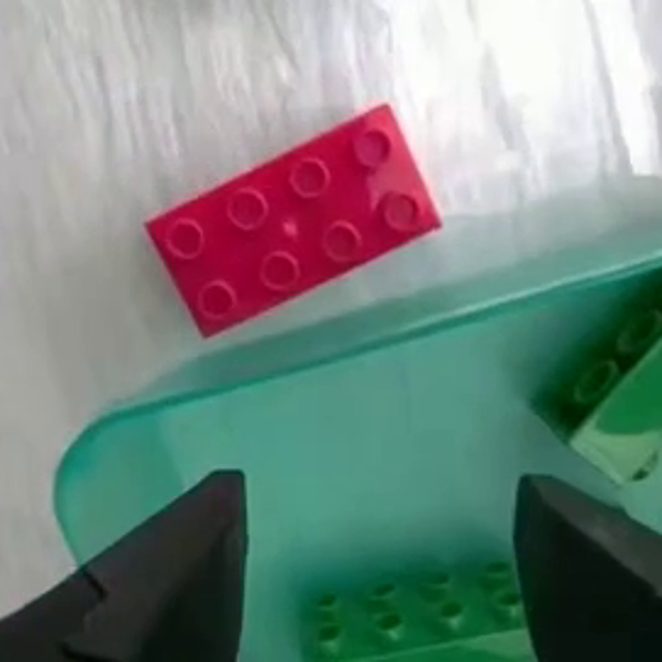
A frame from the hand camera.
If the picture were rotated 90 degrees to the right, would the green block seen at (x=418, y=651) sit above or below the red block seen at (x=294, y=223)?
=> below
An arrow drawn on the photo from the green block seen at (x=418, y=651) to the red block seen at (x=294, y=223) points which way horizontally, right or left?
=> left
